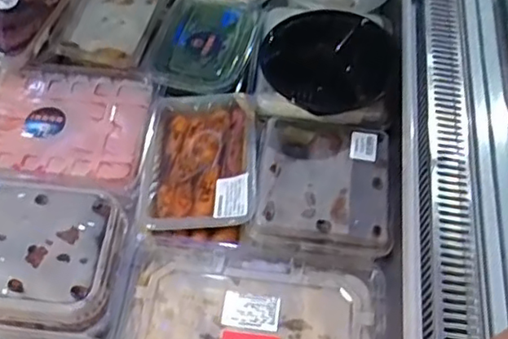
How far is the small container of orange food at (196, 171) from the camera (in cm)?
76.1
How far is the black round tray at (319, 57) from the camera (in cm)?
79.3
